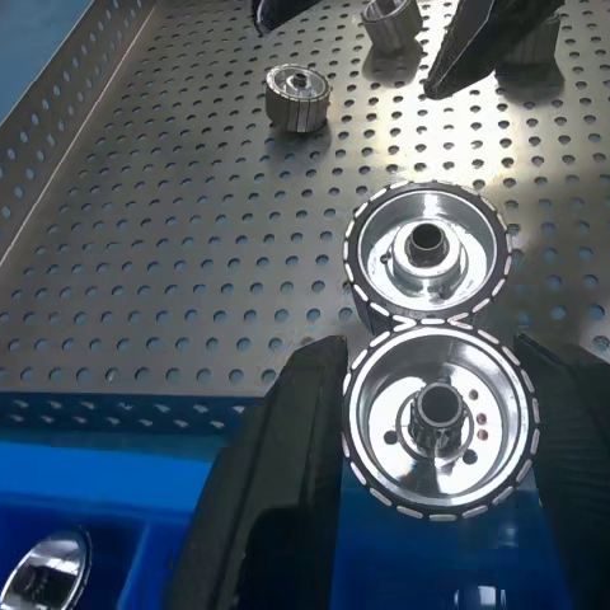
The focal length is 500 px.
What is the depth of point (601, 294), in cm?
20.3
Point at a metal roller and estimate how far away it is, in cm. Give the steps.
Location: (442, 435)
Edges: (440, 320), (440, 520)
Apparent size = 520 − 320 = 200 px
True size ≈ 3.8 cm
Depth = focal length × true size ÷ apparent size = 500 × 3.8 ÷ 200 = 9.5 cm
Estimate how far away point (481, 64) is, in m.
0.13
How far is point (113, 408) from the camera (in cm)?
18.8
